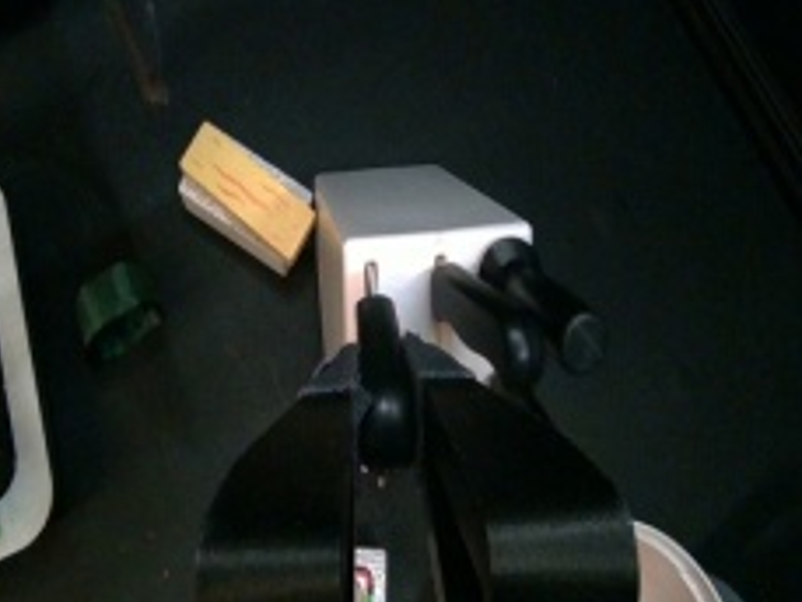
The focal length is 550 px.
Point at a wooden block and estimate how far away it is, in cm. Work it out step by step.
Position in the image: (250, 194)
Edge pixels: (183, 156), (304, 240)
Apparent size = sqrt((304 - 183)**2 + (240 - 156)**2) = 147 px
Actual size ~ 7.7 cm
Distance = focal length * actual size / apparent size = 550 * 7.7 / 147 = 28.8 cm
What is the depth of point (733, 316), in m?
0.346
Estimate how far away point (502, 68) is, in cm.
37.4
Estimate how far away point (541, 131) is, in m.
0.365
